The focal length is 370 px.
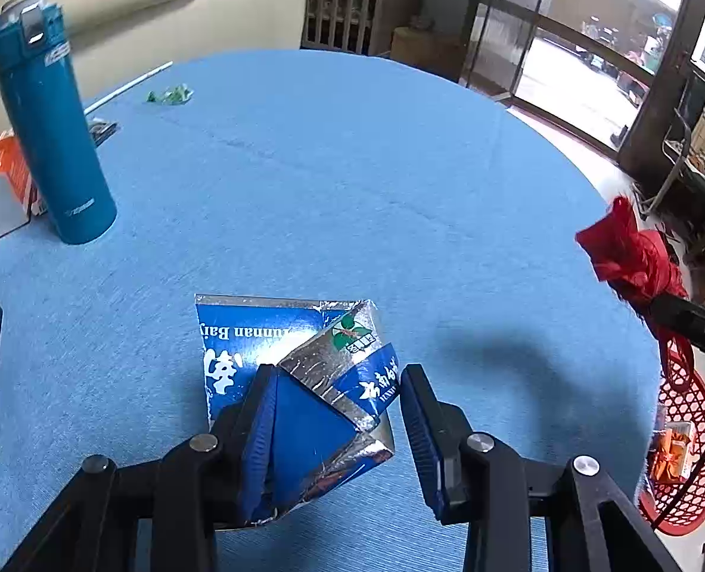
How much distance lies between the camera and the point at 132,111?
1.388 ft

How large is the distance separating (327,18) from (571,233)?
2.093 m

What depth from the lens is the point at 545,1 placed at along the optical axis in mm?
1553

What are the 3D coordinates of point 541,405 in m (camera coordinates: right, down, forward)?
(0.141, 0.088, 0.236)

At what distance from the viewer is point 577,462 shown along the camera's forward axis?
0.068m

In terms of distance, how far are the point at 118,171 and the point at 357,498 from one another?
0.396 metres

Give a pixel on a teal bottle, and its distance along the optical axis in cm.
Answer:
(49,122), 18.6 cm

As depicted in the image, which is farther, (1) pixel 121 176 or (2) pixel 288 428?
(1) pixel 121 176

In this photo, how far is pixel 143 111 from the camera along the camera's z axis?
1.396 feet

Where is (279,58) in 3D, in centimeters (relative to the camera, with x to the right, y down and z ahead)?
(-13.5, -43.4, 58.9)

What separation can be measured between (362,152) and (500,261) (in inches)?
7.82

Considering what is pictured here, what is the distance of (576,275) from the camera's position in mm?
326

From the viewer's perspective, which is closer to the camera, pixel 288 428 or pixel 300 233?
pixel 288 428

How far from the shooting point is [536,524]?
0.176m

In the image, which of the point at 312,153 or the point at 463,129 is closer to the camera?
the point at 312,153

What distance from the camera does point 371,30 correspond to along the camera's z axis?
1.694m

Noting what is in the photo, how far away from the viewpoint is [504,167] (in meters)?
0.431

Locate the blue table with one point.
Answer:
[338,182]

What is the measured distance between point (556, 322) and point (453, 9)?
2464 mm
